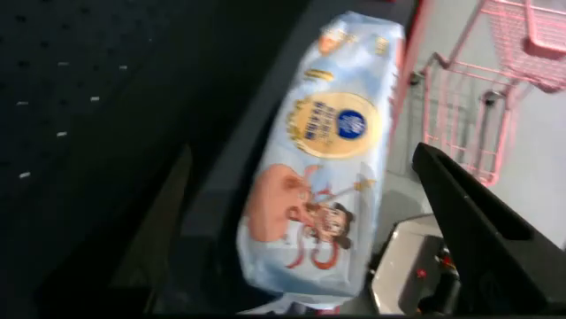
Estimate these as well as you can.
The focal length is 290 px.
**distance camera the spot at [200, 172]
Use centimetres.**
29.5 centimetres

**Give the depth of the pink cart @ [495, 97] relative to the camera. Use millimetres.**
1339 millimetres

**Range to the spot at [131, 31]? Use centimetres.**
32.2 centimetres

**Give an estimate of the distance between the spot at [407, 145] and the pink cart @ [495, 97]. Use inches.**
19.9 inches

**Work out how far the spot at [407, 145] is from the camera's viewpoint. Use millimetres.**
1278 millimetres

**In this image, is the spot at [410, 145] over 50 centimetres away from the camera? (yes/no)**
Yes

